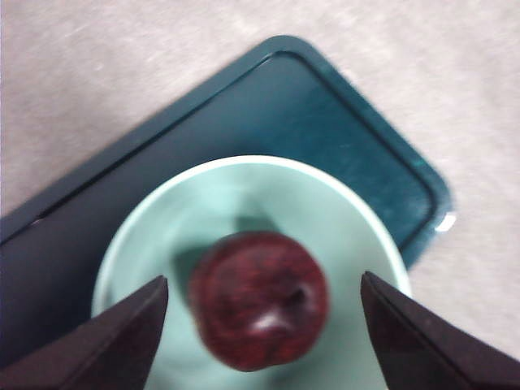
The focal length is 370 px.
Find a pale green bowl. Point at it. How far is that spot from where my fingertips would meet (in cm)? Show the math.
Where the fingertips would meet: at (269, 284), depth ~ 12.3 cm
Pale green bowl: at (224, 197), depth ~ 18.5 cm
Forward = object depth - fingertip depth = 18.5 - 12.3 = 6.2 cm
Right of the fingertips ~ -2.2 cm
Down from the fingertips ~ -2.9 cm
Distance = sqrt(forward**2 + right**2 + down**2) = sqrt(6.2**2 + (-2.2)**2 + (-2.9)**2) = 7.2 cm
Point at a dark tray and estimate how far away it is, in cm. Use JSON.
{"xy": [280, 101], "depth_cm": 23.7}
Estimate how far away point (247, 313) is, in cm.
14.3
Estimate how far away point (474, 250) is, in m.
0.233
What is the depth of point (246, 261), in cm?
15.1
